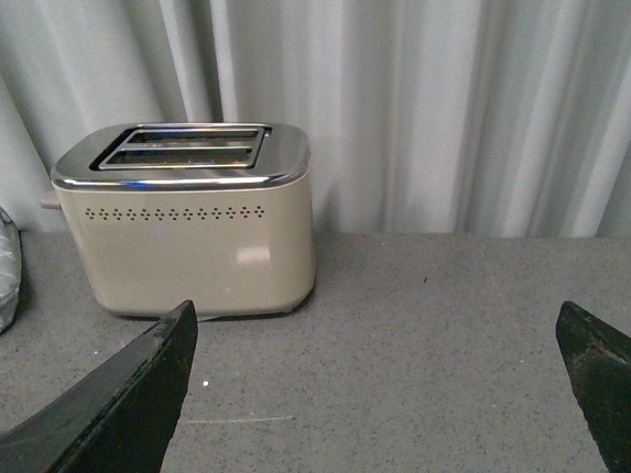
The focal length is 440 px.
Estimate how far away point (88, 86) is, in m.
0.54
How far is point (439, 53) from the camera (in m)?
0.53
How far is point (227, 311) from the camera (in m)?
0.47
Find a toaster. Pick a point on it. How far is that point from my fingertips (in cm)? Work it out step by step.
Where the fingertips would meet: at (366, 312), depth ≈ 10.0 cm
Toaster: at (183, 211), depth ≈ 40.7 cm
Ahead = object depth − fingertip depth = 40.7 − 10.0 = 30.7 cm
Right of the fingertips ≈ -14.6 cm
Down from the fingertips ≈ -2.5 cm
Total distance = √(ahead² + right² + down²) = √(30.7² + (-14.6)² + (-2.5)²) = 34.1 cm
